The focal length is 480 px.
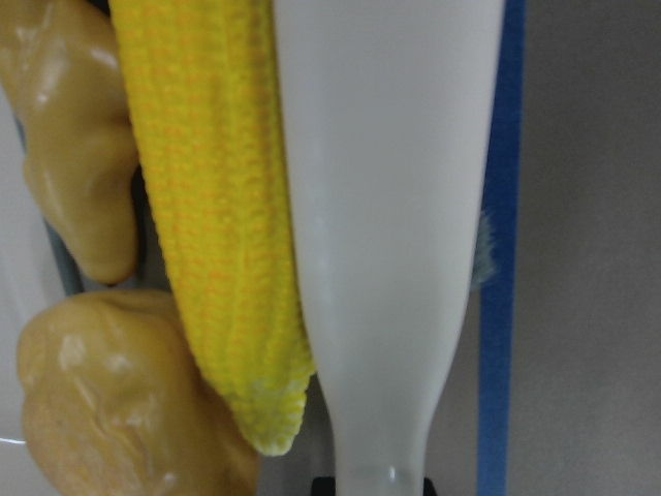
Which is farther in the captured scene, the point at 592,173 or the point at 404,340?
the point at 592,173

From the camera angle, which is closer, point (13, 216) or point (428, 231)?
point (428, 231)

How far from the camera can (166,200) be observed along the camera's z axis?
4.18 inches

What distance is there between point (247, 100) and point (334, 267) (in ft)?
0.121

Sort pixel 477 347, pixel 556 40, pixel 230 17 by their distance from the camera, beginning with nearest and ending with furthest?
1. pixel 230 17
2. pixel 556 40
3. pixel 477 347

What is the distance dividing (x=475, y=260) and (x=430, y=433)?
67 mm

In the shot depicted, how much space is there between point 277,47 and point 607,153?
9.7cm

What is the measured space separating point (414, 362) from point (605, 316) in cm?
7.8

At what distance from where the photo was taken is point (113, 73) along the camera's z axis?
0.123 m

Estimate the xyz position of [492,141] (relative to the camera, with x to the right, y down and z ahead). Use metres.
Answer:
(0.045, -0.030, 0.135)

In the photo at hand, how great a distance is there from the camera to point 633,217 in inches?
5.33

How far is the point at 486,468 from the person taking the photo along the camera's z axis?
170 mm

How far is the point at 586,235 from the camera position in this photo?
13.9 centimetres

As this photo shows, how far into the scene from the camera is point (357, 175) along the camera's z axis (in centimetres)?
9.0

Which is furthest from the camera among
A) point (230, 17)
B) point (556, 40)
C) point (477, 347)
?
point (477, 347)

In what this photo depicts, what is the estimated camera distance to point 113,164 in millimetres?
135

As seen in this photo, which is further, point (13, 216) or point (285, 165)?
point (13, 216)

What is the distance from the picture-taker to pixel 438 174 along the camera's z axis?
92mm

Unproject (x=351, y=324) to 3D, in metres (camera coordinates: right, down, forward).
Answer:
(0.004, 0.017, 0.102)

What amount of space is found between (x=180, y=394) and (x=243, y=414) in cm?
1.8

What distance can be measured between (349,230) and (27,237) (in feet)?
0.448

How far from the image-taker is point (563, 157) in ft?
0.437

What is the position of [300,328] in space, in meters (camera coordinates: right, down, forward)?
(-0.007, 0.019, 0.112)
